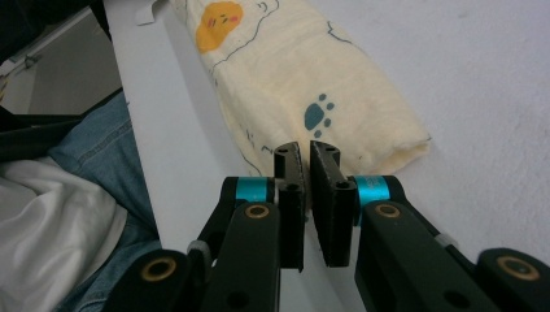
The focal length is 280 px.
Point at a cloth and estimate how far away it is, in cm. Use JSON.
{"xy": [304, 90], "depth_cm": 14.7}
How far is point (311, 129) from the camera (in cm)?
12.4
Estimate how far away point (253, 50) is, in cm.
17.3
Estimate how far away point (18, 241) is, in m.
0.242
